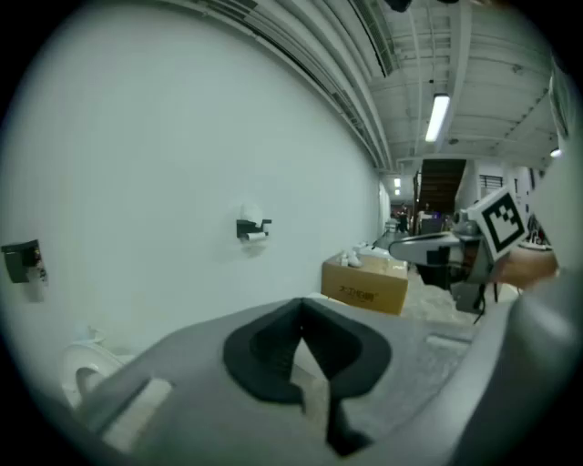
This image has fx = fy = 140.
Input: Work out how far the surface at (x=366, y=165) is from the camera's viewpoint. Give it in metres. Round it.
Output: Roughly 2.6m
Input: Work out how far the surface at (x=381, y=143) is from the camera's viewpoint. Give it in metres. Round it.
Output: Roughly 2.2m
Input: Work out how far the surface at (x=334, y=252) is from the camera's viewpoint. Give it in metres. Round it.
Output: Roughly 1.6m
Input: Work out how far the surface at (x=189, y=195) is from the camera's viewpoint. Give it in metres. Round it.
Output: Roughly 0.5m
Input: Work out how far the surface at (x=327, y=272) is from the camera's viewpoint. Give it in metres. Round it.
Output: Roughly 1.3m
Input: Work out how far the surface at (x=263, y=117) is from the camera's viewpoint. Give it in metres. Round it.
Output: Roughly 0.7m
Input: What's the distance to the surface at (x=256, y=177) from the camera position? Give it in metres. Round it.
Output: Roughly 0.7m
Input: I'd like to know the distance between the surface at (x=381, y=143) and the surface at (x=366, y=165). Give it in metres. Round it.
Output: Roughly 0.6m
